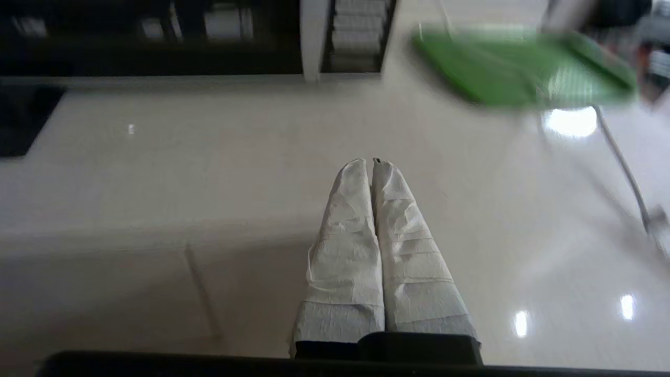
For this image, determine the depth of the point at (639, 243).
36.1 centimetres
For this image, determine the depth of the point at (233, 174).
35.1 centimetres
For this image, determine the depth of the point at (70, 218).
30.6 centimetres
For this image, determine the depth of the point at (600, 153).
45.0 centimetres
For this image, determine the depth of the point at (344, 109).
43.5 centimetres
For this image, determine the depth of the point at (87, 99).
40.0 centimetres
